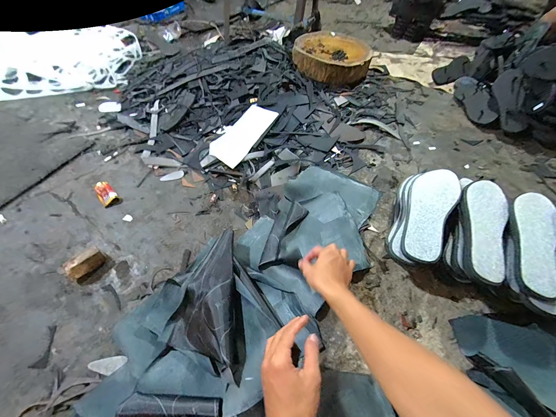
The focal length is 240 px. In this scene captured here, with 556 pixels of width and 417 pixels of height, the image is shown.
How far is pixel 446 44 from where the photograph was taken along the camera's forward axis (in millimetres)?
1363

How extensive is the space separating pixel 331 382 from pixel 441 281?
13.59 inches

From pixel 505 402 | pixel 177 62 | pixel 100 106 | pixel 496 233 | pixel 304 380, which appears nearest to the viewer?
pixel 304 380

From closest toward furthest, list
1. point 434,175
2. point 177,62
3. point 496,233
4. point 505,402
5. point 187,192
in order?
point 505,402, point 496,233, point 434,175, point 187,192, point 177,62

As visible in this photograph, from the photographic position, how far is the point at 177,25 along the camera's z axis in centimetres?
129.4

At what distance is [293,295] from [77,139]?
37.24 inches

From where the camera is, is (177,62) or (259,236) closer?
(259,236)

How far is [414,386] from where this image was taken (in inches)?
10.62

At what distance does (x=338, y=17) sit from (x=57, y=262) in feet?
6.271

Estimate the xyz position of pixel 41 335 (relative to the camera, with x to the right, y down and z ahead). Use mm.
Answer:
(-501, 269, 519)

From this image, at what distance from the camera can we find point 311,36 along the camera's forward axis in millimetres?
1154

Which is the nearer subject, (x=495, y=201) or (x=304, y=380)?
(x=304, y=380)

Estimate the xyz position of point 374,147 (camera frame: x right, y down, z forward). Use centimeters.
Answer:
(32.6, -20.7, 82.7)

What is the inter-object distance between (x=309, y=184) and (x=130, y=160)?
0.613m

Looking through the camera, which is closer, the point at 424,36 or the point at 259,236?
the point at 259,236

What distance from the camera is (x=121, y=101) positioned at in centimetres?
101.6

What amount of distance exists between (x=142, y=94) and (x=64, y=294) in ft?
2.669

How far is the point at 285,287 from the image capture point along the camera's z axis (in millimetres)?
561

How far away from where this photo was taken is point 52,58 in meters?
1.110

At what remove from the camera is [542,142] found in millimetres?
831

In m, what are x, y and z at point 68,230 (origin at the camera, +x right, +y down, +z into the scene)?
(-0.574, 0.060, 0.671)

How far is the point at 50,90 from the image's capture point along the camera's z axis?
1.057 metres

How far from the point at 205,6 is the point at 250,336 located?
1.775 meters
